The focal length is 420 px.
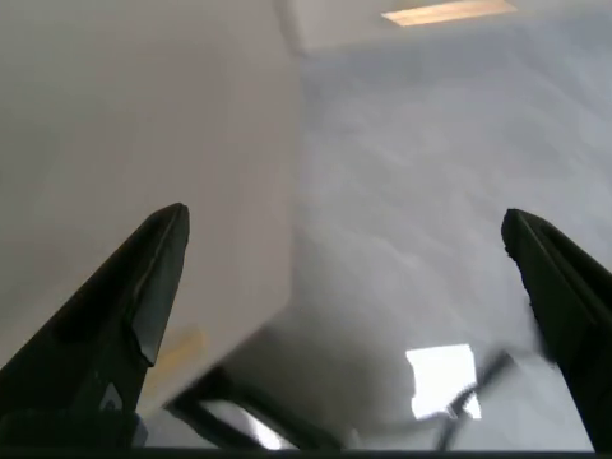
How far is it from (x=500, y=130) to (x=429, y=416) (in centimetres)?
51.0

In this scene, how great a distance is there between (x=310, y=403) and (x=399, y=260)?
294 mm

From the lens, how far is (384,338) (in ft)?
2.34

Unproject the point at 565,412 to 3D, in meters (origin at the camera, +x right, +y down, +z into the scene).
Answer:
(0.429, 0.302, 0.667)

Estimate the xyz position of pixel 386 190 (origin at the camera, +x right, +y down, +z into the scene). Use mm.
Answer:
(145, -69, 740)

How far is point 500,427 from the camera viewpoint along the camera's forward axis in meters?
0.67

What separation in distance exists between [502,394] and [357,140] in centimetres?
50.0

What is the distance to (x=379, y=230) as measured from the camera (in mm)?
735

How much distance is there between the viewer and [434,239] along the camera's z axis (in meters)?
0.72

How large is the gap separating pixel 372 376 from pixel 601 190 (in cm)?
50.9

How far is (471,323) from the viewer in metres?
0.70

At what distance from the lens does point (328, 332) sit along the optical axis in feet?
2.39

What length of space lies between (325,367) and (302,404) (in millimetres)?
77

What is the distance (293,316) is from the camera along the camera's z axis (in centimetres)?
74.1

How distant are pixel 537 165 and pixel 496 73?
7.07 inches

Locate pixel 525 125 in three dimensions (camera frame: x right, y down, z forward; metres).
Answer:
(0.390, -0.184, 0.720)

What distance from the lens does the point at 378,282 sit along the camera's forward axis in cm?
72.6

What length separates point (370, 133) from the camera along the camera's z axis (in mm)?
752
